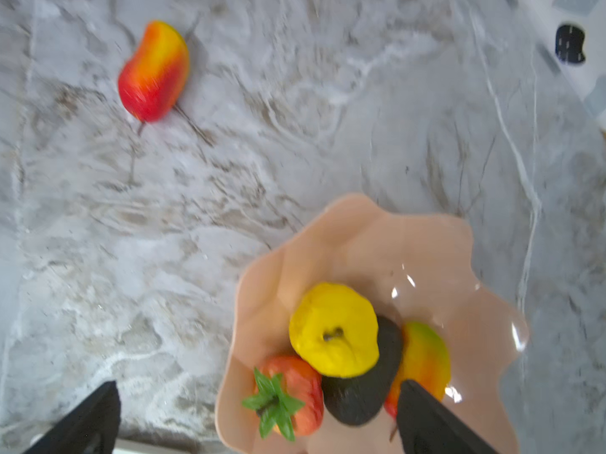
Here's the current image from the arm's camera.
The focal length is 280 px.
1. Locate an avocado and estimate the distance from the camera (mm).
(x=355, y=399), 230 mm
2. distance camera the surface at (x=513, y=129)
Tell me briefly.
359 mm or so.
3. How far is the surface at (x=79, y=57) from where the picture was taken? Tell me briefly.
233 mm or so.
